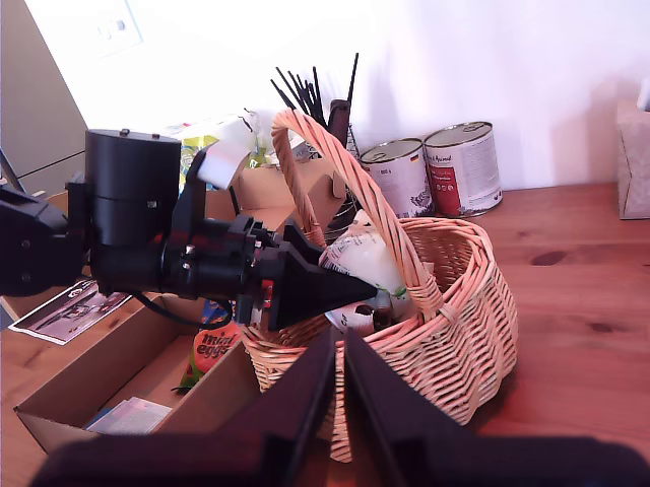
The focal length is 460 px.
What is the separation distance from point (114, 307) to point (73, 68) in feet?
1.857

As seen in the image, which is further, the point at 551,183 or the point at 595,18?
the point at 551,183

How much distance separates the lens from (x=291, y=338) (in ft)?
1.398

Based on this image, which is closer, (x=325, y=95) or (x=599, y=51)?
(x=599, y=51)

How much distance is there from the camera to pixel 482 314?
1.060ft

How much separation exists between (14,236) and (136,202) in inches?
2.91

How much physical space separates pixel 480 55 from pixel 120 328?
592 mm

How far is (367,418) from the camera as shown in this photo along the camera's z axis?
9.1cm

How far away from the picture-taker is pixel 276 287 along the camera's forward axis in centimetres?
31.0

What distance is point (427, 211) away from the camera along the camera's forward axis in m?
0.695

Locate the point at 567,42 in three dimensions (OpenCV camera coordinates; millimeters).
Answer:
(301, -261, 590)

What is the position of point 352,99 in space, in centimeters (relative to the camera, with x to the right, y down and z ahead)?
(3.5, -24.1, 75.6)

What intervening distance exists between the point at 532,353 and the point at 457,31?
45.5cm

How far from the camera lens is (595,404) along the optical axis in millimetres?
340

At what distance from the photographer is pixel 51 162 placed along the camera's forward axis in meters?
1.252

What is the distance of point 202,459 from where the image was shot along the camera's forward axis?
0.054 metres

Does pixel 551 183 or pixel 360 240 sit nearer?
pixel 360 240

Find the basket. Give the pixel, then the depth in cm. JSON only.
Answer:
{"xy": [457, 336], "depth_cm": 30.8}
